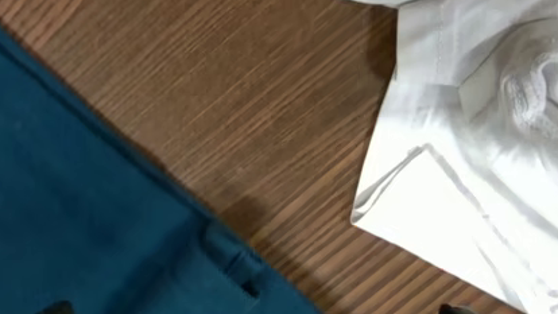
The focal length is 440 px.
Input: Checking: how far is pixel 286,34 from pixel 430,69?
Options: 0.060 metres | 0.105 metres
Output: 0.060 metres
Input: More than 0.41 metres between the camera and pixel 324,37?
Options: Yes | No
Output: No
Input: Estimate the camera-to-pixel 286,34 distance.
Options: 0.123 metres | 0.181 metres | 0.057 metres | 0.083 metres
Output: 0.181 metres
